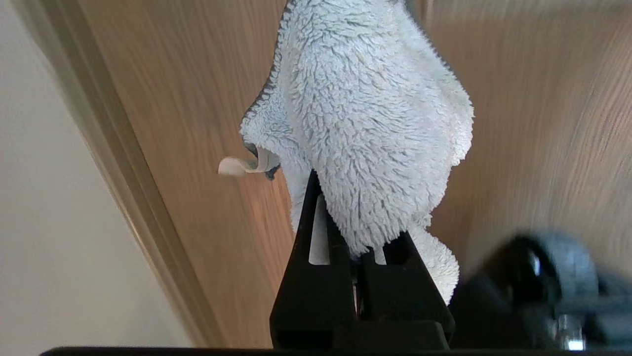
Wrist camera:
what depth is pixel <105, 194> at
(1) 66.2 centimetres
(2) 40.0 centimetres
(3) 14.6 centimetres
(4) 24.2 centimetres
(2) 40.0 centimetres
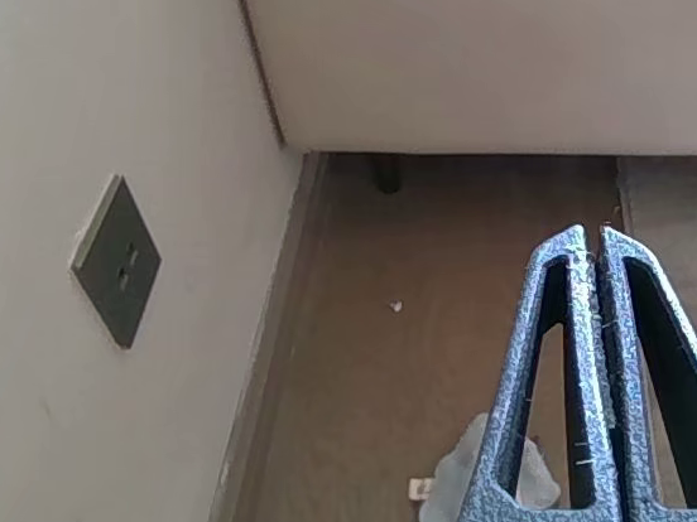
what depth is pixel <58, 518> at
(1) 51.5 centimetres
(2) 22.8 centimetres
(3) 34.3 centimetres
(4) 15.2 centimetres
(1) 51.5 centimetres
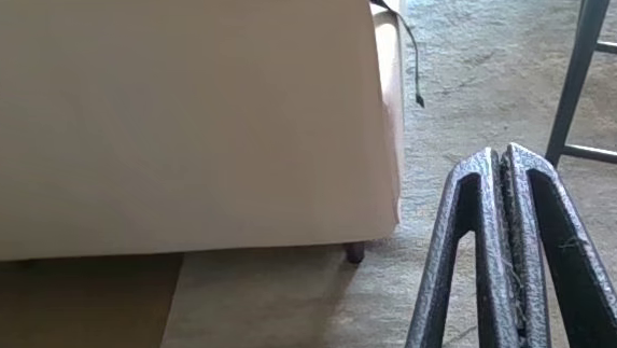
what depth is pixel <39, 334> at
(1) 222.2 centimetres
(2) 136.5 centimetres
(2) 136.5 centimetres
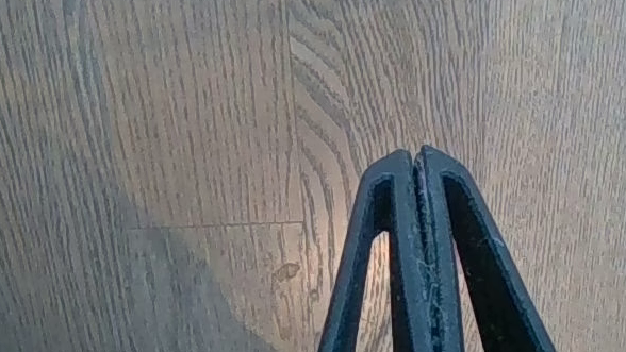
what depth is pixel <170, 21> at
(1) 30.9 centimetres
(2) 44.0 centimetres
(2) 44.0 centimetres
